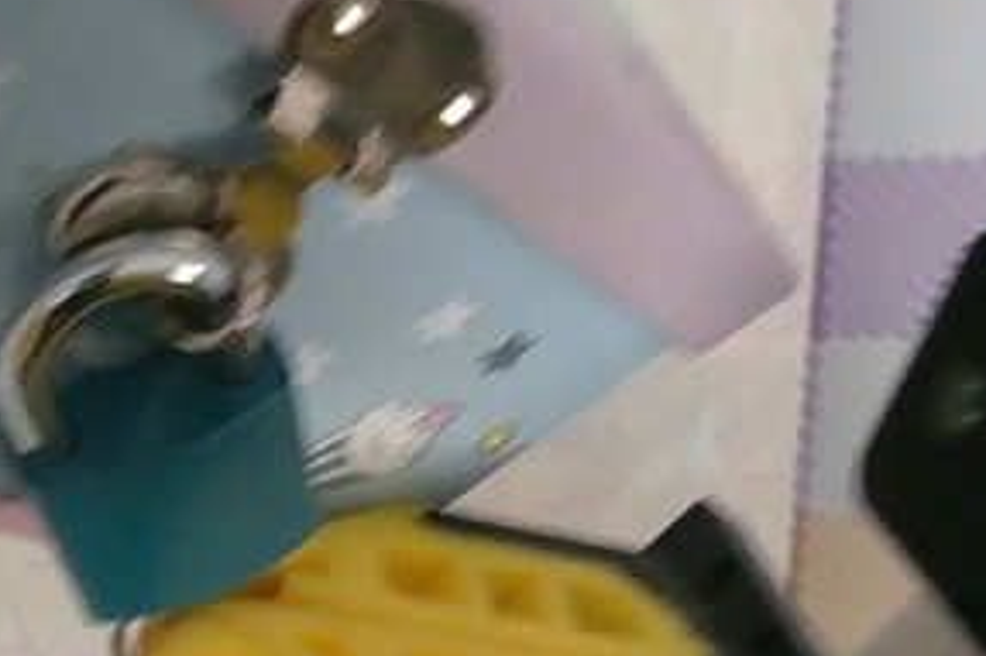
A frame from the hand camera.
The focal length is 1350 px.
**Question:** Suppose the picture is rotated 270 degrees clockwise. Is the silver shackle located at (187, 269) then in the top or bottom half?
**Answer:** Bottom

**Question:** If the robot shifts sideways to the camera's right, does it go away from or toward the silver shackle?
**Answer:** Away from

